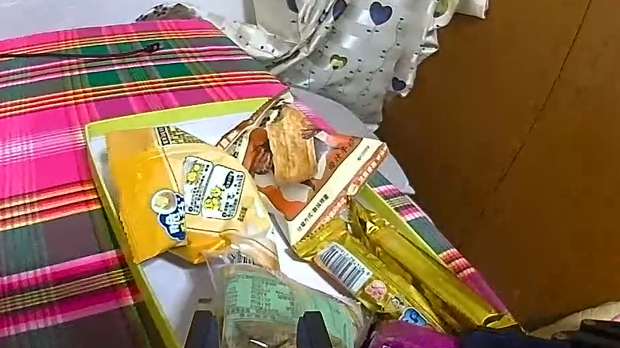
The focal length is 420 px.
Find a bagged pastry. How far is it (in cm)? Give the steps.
Position in the image: (186, 197)
Opposite edges: (118, 205), (250, 176)
Size in pixels = sqrt((250 - 118)**2 + (205 - 176)**2) = 135 px
Real size ~ 6.9 cm
Distance = focal length * real size / size in pixels = 420 * 6.9 / 135 = 21.5 cm
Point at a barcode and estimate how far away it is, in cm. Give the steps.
Position in the image: (348, 271)
Opposite edges: (325, 248), (364, 285)
Size in pixels = sqrt((364 - 325)**2 + (285 - 248)**2) = 54 px
Real size ~ 3.1 cm
Distance = focal length * real size / size in pixels = 420 * 3.1 / 54 = 24.1 cm
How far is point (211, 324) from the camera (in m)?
0.12
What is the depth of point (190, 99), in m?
0.38
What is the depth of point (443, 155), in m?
0.95
